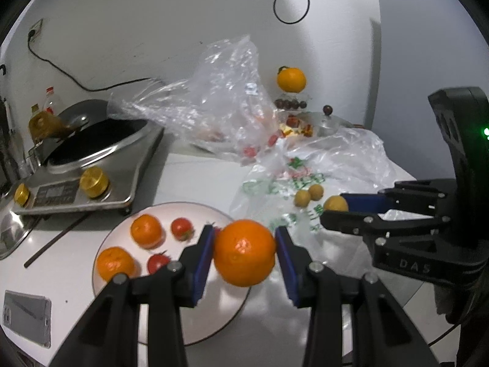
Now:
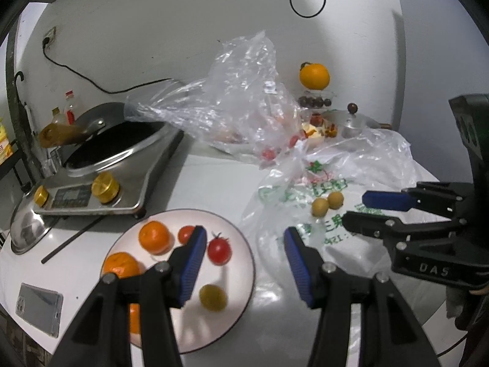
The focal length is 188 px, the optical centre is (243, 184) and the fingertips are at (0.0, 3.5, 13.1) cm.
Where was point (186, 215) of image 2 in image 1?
[177, 208]
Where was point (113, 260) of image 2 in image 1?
[108, 255]
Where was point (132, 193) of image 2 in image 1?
[122, 187]
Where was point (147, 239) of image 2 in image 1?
[140, 233]
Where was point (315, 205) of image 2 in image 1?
[298, 196]
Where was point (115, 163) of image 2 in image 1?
[99, 159]
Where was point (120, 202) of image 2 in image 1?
[109, 197]
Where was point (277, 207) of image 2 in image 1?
[262, 199]
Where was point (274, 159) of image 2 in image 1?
[255, 157]
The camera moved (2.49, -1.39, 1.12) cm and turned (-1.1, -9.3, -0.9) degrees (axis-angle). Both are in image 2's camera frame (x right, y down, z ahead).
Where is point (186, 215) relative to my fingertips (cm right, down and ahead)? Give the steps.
Same point in image 1: (177, 208)
Lens distortion: small
With the camera's turn undone = (177, 208) rotated by (1.1, 9.3, 0.9) degrees = (209, 203)
Disparity in x = 209 − 186 = 23 px
Pixels from centre = 209 − 243 = -34 px
Depth = (focal length × move right − pixels from centre × move ahead) / disparity = (188 × 2.49 − (-34) × 1.12) / 23 = (468.12 − (-38.08)) / 23 = 506.2 / 23 = 22.0 cm
Right of the camera ≈ -7.0 cm
Down from the camera ≈ 3.8 cm
Offset = (right, down, depth) − fingertips = (-7.0, 3.8, 22.0) − (0.0, 3.5, 13.1) = (-7.0, 0.3, 8.9) cm
Would the fingertips close on that exact spot? no
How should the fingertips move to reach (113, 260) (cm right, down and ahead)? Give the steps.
Same point in image 1: (108, 255)
Lens distortion: large, but it has little effect on this depth
With the camera's turn undone = (108, 255) rotated by (1.1, 9.3, 0.9) degrees = (150, 243)
Disparity in x = 150 − 113 = 37 px
Pixels from centre = 150 − 243 = -93 px
Depth = (focal length × move right − pixels from centre × move ahead) / disparity = (188 × 2.49 − (-93) × 1.12) / 37 = (468.12 − (-104.16)) / 37 = 572.28 / 37 = 15.5 cm
Right of the camera ≈ -14.0 cm
Down from the camera ≈ 8.2 cm
Offset = (right, down, depth) − fingertips = (-14.0, 8.2, 15.5) − (0.0, 3.5, 13.1) = (-14.0, 4.7, 2.4) cm
Would the fingertips close on that exact spot? no
